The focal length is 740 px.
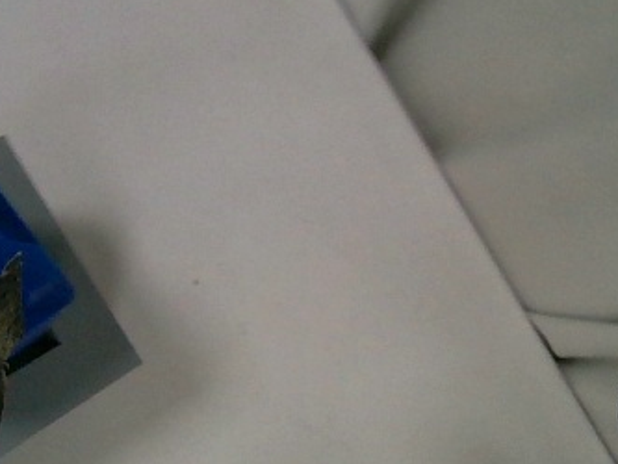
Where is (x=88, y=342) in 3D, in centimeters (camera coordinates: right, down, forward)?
(-7.0, 3.5, 23.2)

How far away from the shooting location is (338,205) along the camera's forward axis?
0.398 meters

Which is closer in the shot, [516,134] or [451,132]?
[516,134]

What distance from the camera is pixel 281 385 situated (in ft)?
1.144

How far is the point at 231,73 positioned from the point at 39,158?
4.61 inches

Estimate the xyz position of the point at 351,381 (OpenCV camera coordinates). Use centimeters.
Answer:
(2.0, 7.2, 36.6)

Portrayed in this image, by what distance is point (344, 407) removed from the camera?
1.180 feet

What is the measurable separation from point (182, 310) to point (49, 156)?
0.308 ft

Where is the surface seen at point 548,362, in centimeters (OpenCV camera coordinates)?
(13.2, 7.2, 42.8)

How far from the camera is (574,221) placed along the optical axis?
0.365 m

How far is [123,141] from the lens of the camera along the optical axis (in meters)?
0.350

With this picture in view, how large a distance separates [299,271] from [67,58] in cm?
15.6

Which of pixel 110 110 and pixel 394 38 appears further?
pixel 394 38

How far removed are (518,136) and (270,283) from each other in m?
0.142

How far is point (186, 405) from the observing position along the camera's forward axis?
324 mm

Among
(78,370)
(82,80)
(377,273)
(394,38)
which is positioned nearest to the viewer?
(78,370)

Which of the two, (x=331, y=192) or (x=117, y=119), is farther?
(x=331, y=192)

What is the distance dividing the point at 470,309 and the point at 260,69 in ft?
0.572

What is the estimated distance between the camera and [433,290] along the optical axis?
40.8 centimetres

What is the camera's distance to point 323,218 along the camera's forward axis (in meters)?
0.391

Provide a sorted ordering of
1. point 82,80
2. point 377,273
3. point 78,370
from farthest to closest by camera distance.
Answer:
point 377,273
point 82,80
point 78,370

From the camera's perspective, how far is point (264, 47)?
411 mm

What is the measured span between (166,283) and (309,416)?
91 millimetres
